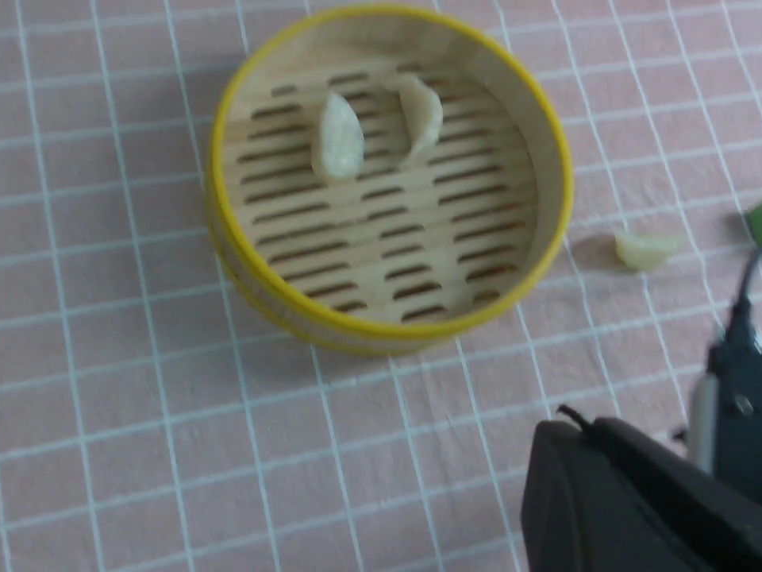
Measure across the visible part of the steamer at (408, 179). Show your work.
Real span ~ 22.2 cm
Edges: (205, 179), (572, 179)
Span in the image = 572 - 205 = 367 px
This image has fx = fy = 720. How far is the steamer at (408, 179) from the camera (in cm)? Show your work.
Depth = focal length * real span / span in the image = 720 * 22.2 / 367 = 43.6 cm
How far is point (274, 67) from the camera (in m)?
0.453
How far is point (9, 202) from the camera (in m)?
0.446
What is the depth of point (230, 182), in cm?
44.3
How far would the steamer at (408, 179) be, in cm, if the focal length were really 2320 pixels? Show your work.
Depth = focal length * real span / span in the image = 2320 * 22.2 / 367 = 140.3 cm
